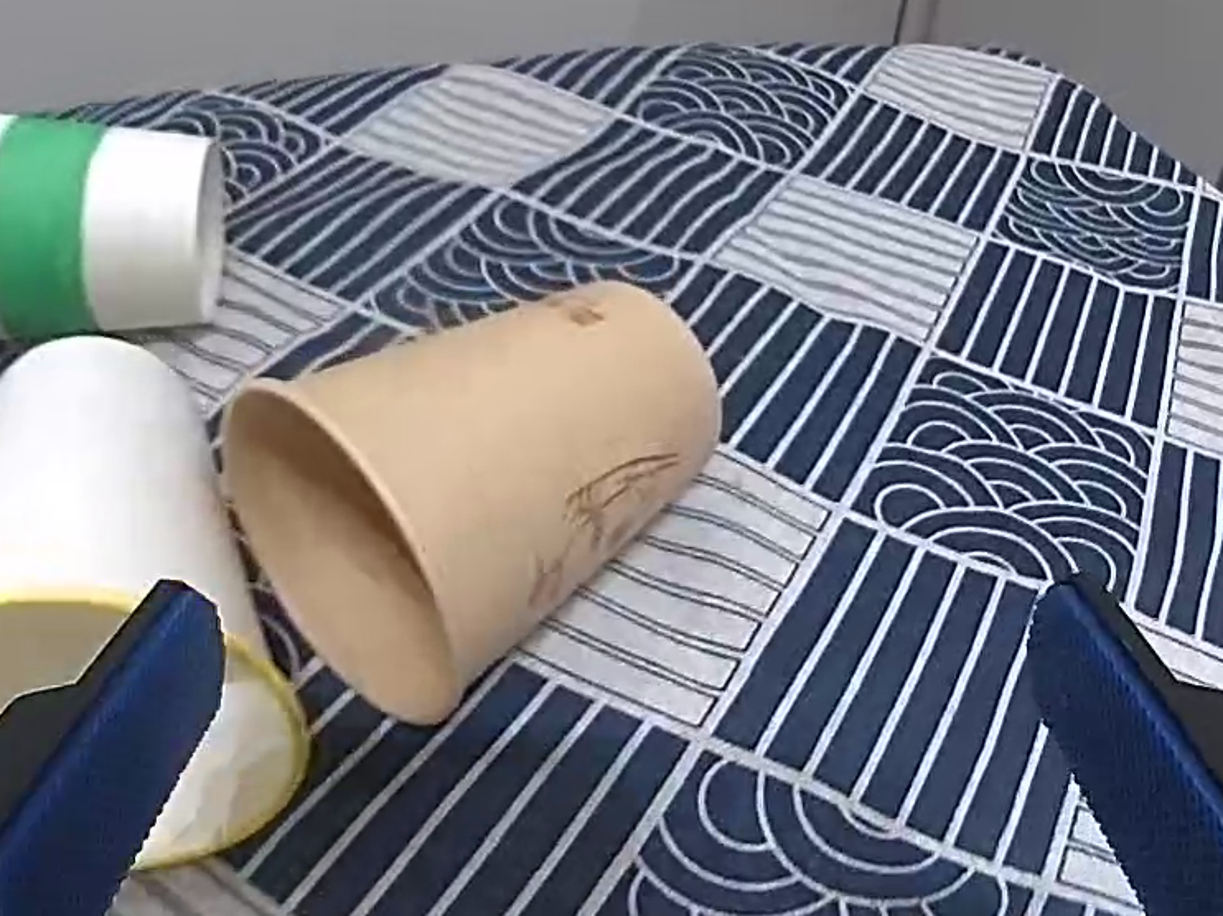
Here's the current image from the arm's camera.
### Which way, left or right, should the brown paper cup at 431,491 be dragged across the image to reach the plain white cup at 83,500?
left

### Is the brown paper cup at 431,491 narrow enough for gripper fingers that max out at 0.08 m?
yes

